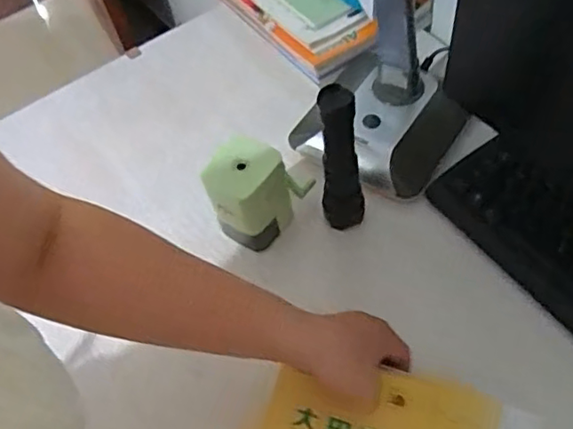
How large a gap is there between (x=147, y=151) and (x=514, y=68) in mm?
413

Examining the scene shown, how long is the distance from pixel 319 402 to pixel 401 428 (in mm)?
70

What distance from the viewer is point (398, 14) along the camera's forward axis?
1.885 feet

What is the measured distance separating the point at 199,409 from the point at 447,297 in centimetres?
25.6

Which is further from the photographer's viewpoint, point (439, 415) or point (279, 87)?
point (279, 87)

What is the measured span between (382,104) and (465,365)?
0.952ft

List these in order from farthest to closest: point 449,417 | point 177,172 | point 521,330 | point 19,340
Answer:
point 177,172
point 521,330
point 449,417
point 19,340

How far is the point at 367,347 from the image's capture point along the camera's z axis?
0.451m

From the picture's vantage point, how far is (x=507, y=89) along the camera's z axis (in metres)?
0.590

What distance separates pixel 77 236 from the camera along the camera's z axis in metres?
0.406

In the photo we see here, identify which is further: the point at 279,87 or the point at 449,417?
the point at 279,87

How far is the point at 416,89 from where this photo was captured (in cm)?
68.0

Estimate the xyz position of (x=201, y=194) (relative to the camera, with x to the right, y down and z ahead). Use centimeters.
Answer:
(-9.6, -2.3, 67.3)

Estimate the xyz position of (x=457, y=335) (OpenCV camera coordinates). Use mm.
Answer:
(160, 113, 560)

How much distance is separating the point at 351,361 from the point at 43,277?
0.734 feet

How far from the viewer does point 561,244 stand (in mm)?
567

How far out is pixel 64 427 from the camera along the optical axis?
277mm

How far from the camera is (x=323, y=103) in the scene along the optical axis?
0.506 m

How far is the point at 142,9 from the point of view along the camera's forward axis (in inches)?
73.29

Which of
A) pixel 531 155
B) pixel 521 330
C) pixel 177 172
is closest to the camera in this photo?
pixel 521 330

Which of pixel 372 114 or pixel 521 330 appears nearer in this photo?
pixel 521 330

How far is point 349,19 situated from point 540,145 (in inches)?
11.17

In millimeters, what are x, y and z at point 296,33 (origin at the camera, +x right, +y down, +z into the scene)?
(12, -224, 743)
